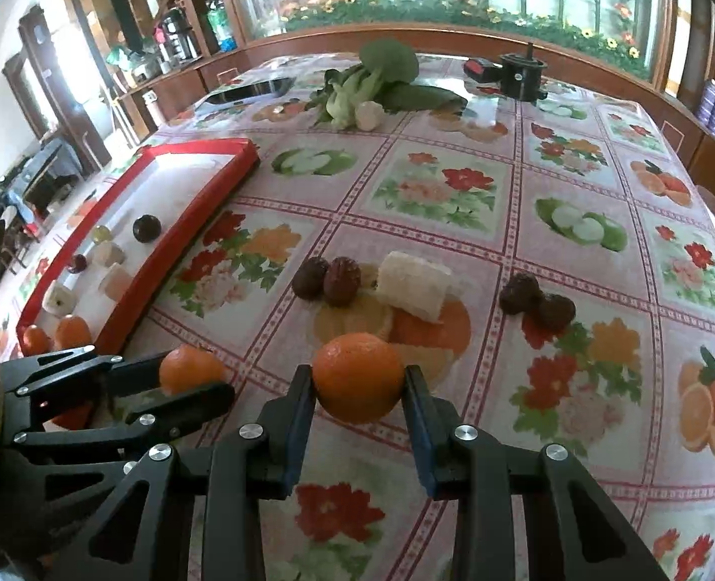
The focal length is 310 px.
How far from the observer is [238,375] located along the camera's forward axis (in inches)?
6.35

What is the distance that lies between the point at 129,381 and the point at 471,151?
31.2 cm

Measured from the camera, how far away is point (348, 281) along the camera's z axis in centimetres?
16.8

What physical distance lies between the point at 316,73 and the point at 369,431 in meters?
0.536

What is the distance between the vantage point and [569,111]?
29.2 cm

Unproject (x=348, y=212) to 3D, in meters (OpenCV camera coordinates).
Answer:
(-0.007, -0.057, 0.220)

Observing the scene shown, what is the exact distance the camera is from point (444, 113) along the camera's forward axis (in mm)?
296

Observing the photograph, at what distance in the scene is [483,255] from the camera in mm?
185

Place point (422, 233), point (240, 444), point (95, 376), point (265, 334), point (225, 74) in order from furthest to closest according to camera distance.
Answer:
point (225, 74) > point (422, 233) > point (265, 334) > point (95, 376) > point (240, 444)

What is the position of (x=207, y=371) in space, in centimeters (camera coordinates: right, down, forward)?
(-7.2, 3.9, 13.2)

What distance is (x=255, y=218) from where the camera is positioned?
0.759ft

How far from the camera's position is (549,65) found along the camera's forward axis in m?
0.712

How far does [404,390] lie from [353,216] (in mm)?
142

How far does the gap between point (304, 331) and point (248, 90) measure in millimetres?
455

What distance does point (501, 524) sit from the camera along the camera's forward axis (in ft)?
0.145

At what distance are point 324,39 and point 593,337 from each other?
133.7 cm

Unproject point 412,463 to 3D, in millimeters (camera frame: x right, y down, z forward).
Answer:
(26, 81, 127)

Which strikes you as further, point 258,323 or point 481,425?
point 258,323

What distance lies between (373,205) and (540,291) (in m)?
0.131

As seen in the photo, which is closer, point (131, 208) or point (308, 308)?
point (308, 308)

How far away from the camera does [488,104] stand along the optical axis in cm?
30.9

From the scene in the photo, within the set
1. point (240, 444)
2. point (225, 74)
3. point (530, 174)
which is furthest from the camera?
point (225, 74)

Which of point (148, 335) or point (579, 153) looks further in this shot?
point (579, 153)
